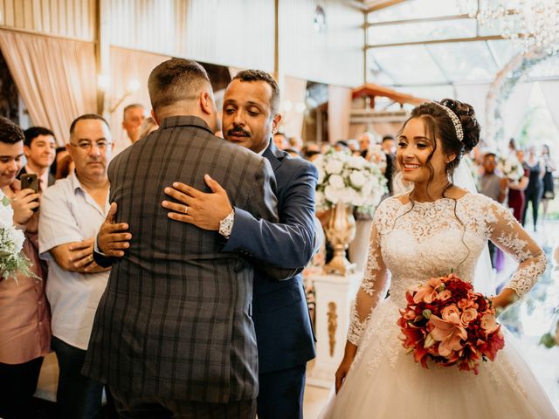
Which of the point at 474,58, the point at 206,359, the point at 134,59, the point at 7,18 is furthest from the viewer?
the point at 474,58

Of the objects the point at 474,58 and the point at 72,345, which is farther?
the point at 474,58

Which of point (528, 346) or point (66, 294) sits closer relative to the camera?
point (66, 294)

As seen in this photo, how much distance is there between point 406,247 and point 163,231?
3.53ft

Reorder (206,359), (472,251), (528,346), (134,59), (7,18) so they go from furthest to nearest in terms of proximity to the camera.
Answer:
(134,59) → (7,18) → (528,346) → (472,251) → (206,359)

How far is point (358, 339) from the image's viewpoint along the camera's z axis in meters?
2.43

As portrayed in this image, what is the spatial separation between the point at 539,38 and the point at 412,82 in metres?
8.78

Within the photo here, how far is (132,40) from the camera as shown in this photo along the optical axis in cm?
963

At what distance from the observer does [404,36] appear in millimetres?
16375

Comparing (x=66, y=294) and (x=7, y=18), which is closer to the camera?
(x=66, y=294)

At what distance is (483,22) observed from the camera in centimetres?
780

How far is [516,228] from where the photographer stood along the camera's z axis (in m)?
2.26

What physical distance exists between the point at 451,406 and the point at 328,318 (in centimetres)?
223

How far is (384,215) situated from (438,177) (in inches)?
10.4

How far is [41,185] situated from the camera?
4793mm

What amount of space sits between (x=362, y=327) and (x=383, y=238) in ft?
1.26

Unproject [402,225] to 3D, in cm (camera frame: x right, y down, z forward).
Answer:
(49, 6, 237)

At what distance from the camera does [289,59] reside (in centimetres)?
1361

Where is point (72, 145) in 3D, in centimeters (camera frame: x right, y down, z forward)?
(-94, -29, 270)

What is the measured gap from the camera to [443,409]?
205cm

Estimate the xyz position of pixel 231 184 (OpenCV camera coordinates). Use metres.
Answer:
(-0.14, -0.07, 1.67)

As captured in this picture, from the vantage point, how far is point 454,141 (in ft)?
7.61

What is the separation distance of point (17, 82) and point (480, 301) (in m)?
7.83
